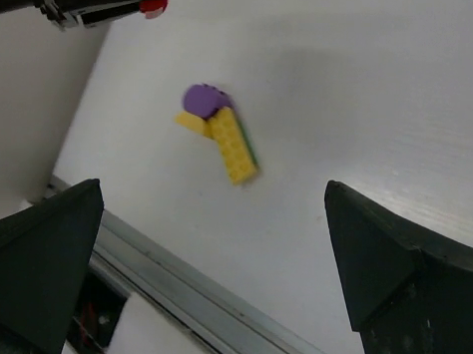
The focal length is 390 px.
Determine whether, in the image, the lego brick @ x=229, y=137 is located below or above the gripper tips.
above
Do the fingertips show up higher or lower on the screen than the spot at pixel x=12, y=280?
higher
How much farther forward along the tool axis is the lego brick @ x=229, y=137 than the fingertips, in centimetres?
about 21.9 cm
